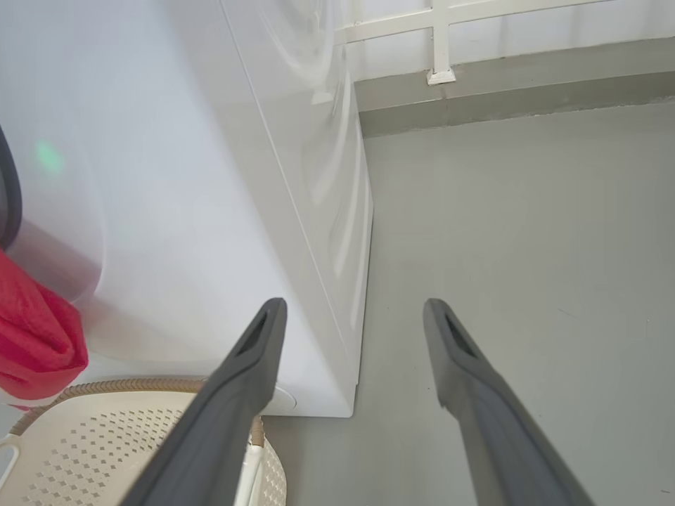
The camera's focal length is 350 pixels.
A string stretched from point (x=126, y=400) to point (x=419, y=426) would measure 0.315 m.
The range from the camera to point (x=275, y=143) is 0.209 m.
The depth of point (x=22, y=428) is 0.329 m.
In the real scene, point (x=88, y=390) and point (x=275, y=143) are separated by 0.328 m, point to point.
